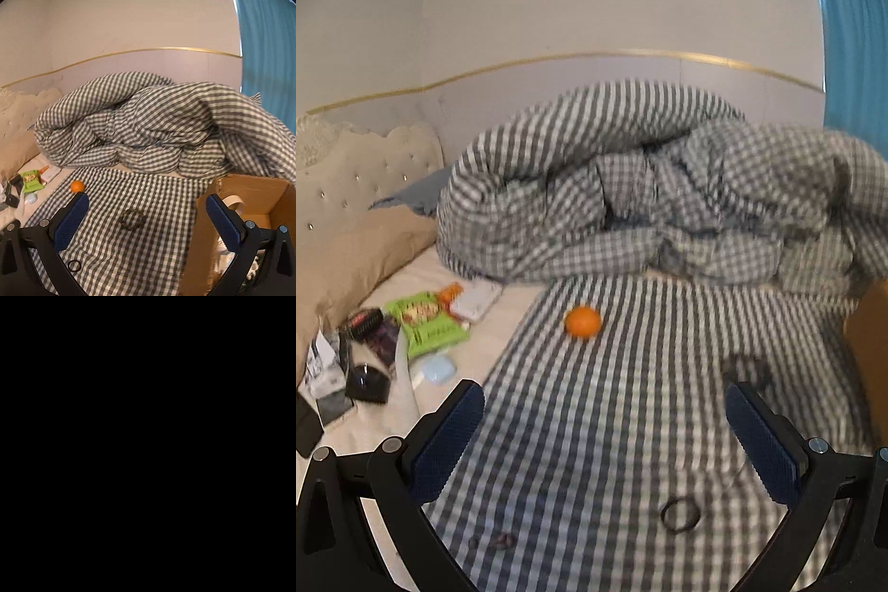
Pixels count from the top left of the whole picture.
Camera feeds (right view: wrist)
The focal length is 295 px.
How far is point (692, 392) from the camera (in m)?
0.35
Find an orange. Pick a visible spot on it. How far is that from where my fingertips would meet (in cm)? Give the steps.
Where the fingertips would meet: pixel (604, 376), depth: about 13.1 cm
Orange: pixel (583, 322), depth: about 43.8 cm
Forward = object depth - fingertip depth = 43.8 - 13.1 = 30.7 cm
Right of the fingertips: about -3.1 cm
Down from the fingertips: about -0.1 cm
Straight-line distance = sqrt(forward^2 + right^2 + down^2) = sqrt(30.7^2 + (-3.1)^2 + (-0.1)^2) = 30.9 cm
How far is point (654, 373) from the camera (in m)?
0.38
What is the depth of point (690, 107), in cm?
47.0
